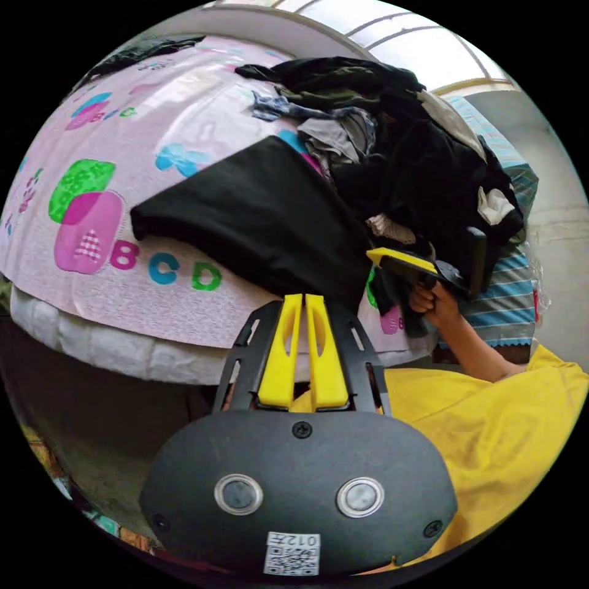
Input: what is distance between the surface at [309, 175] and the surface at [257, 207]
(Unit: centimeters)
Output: 17.8 cm.
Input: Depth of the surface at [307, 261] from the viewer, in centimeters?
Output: 33.1 cm.
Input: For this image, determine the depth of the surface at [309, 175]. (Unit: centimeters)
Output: 35.7 cm.
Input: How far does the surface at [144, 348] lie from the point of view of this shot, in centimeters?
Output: 19.9 cm.
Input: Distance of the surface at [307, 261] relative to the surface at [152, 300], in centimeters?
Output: 28.3 cm.
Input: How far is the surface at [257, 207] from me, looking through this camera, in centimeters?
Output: 29.5 cm.
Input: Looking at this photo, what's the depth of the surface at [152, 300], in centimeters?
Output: 21.4 cm.
